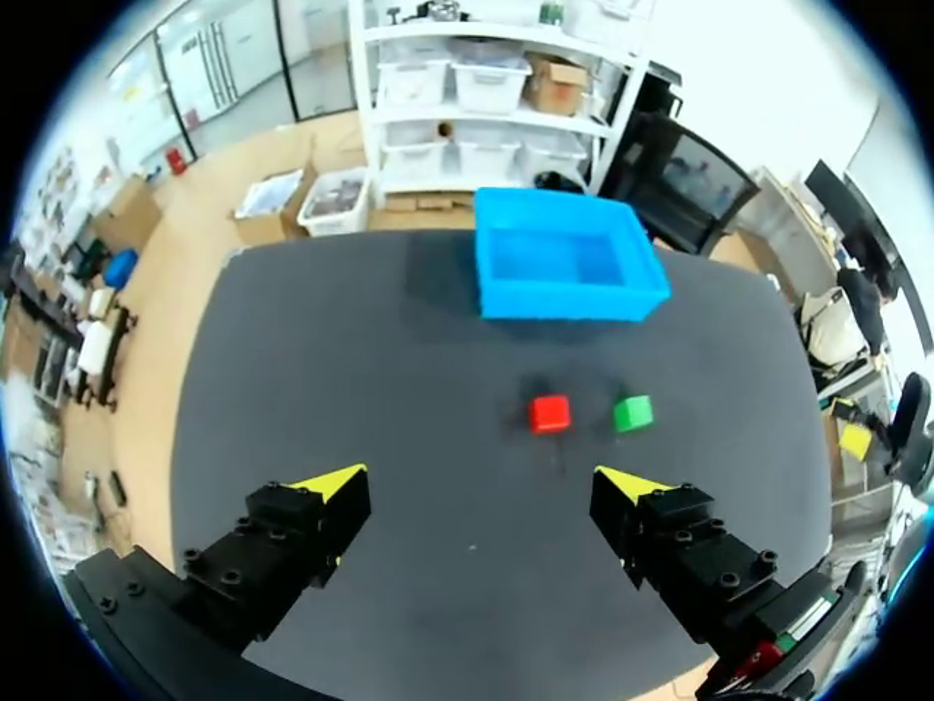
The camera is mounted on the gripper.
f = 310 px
<question>is a 2 centimeters opening between the fingers too small for the red cube at (549, 412)?</question>
<answer>Yes</answer>
<question>From the blue plastic box at (559, 254), which vertical direction in the image leads to the green cube at (634, 412)? Say up or down.</question>
<answer>Down</answer>
<question>vertically in the picture, does the blue plastic box at (559, 254) go down or up to reach the red cube at (549, 412)?</question>
<answer>Down</answer>
